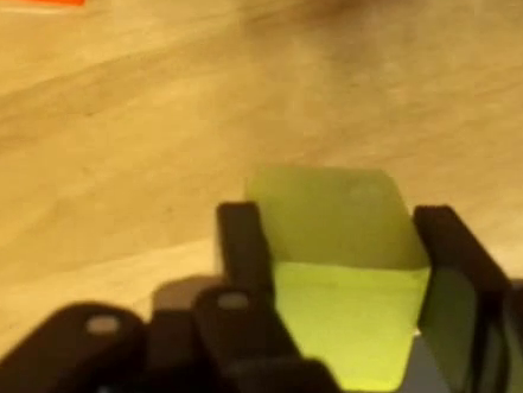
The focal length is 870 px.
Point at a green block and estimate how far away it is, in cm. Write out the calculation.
Location: (345, 243)
Endpoints: (323, 169), (379, 390)
Apparent span = sqrt((379 - 323)^2 + (390 - 169)^2) = 228 px
Actual span ≈ 4.4 cm
Depth = focal length * actual span / apparent span = 870 * 4.4 / 228 = 16.8 cm
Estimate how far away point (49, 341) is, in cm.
11.4
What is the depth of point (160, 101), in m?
0.261
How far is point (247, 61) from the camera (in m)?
0.249
